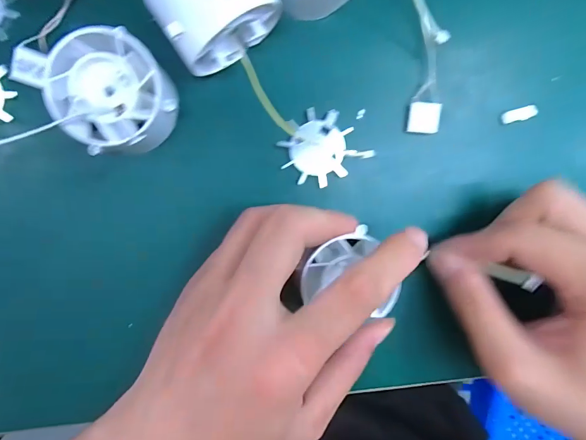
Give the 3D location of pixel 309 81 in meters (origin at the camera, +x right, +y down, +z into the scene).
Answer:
(0.009, -0.081, 0.214)

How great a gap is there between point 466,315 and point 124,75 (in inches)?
7.94

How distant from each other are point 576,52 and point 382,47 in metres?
0.121

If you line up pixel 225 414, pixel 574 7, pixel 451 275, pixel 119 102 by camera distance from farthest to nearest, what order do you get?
1. pixel 574 7
2. pixel 451 275
3. pixel 119 102
4. pixel 225 414

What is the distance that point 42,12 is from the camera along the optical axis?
178 millimetres

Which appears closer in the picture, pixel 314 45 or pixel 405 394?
pixel 314 45

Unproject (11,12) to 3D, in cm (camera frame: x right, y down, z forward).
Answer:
(-14.1, -10.3, 17.5)

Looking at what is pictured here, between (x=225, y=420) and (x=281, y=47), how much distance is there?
19.1 cm

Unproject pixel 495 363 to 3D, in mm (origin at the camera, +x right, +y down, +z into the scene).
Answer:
(98, 70, 175)

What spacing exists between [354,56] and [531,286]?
0.153m

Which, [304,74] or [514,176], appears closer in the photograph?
[304,74]

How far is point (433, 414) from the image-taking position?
34.9 cm

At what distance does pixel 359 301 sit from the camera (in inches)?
5.65

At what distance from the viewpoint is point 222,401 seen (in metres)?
0.142

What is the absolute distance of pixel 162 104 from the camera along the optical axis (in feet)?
0.541

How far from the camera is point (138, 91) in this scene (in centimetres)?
15.9

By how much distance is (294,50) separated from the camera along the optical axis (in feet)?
0.677

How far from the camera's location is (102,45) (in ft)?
0.510

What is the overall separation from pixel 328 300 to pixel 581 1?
0.233m

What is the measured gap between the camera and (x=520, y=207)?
18.6cm

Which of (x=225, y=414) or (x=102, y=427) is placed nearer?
(x=225, y=414)

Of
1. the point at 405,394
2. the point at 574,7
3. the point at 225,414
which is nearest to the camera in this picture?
the point at 225,414

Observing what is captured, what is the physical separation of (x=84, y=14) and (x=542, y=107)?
271 millimetres
